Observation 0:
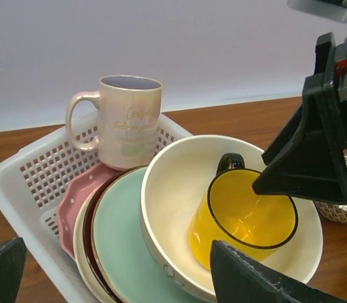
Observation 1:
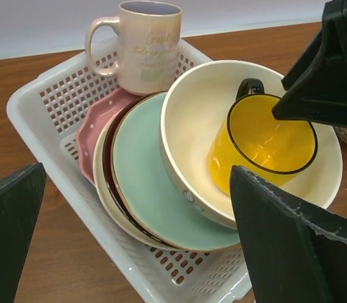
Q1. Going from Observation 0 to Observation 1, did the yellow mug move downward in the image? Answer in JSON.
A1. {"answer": "no"}

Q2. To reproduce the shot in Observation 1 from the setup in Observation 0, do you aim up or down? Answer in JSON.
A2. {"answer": "down"}

